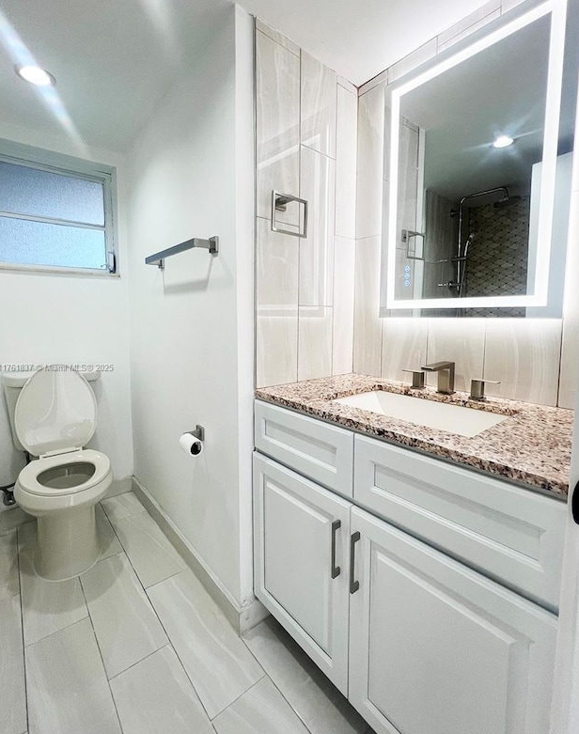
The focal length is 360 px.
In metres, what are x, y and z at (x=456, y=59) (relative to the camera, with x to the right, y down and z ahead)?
(0.57, -1.05, 1.22)

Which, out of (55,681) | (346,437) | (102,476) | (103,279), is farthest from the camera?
(103,279)

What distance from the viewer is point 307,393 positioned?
1236mm

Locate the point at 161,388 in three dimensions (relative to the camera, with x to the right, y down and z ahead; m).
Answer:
(-0.67, 0.11, 1.88)

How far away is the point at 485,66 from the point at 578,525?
1401 millimetres

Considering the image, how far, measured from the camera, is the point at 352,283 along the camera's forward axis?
1.62 m

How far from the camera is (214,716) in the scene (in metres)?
1.07

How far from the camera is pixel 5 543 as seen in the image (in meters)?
1.86

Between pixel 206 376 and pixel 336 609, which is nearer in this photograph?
pixel 336 609

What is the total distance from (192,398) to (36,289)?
44.8 inches

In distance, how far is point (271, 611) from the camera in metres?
1.29

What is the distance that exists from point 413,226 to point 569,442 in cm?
96

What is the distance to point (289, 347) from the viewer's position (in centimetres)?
139

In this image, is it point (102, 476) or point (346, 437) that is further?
point (102, 476)

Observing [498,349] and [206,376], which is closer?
[498,349]

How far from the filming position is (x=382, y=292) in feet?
4.97

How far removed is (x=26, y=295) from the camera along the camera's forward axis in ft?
6.28

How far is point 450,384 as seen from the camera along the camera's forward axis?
49.0 inches

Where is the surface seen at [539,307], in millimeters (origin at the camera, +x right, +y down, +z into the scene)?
(751, -178, 1078)

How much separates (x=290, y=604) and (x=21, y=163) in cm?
245

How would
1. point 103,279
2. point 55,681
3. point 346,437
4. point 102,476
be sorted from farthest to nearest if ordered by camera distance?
point 103,279 > point 102,476 > point 55,681 > point 346,437

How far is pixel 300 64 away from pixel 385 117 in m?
0.38

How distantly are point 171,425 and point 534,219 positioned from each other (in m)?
1.68
